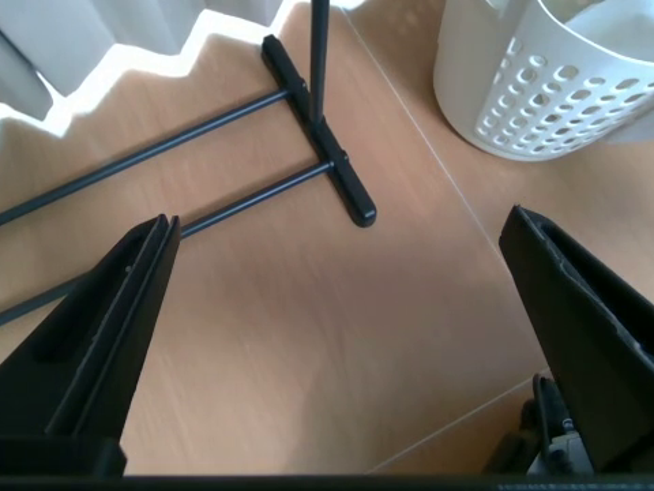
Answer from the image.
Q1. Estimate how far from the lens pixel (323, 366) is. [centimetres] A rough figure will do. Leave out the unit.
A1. 68

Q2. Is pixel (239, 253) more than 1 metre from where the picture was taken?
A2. no

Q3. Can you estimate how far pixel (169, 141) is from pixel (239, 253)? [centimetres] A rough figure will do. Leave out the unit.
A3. 23

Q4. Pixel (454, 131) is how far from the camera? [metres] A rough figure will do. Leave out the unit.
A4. 0.81

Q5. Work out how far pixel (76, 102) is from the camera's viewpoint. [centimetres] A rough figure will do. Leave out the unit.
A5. 79

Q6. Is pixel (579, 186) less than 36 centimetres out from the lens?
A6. no

